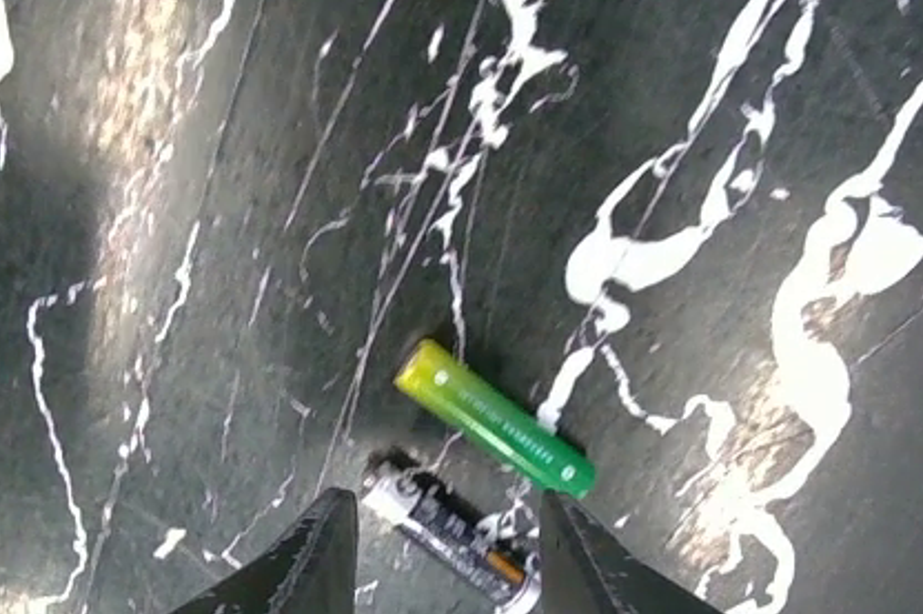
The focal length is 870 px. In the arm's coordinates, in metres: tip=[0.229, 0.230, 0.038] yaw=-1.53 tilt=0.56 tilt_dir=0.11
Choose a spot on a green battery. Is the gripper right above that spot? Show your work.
Green battery: at (431, 380)
Where the gripper would land: (458, 453)
Error right in the picture ≈ -0.004 m
Error up in the picture ≈ 0.018 m
Picture right, in the arm's axes = (cos(yaw), sin(yaw)) = (cos(-1.53), sin(-1.53)) = (0.041, -0.999)
Picture up, in the arm's axes = (-sin(yaw), cos(yaw)) = (0.999, 0.041)
Move = error right × picture right + error up × picture up = -0.004 × (0.041, -0.999) + 0.018 × (0.999, 0.041) = (0.018, 0.005) m
New position = tip + move = (0.229, 0.230) + (0.018, 0.005) = (0.247, 0.235) m
Distance to move = √(0.018² + 0.005²) = 0.019 m
Lined up (within 0.02 m)? 0.019 < 0.02, so yes
